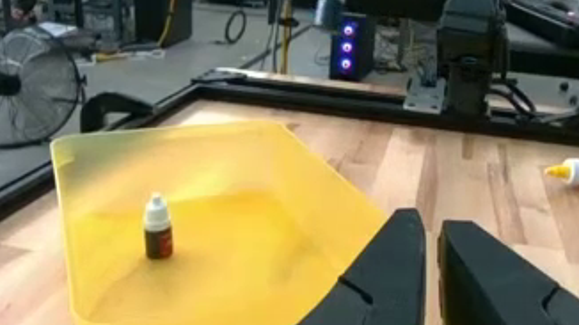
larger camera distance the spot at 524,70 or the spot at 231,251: spot at 524,70
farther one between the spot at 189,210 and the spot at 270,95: spot at 270,95
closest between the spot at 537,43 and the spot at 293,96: spot at 293,96
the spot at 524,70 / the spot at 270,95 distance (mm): 530
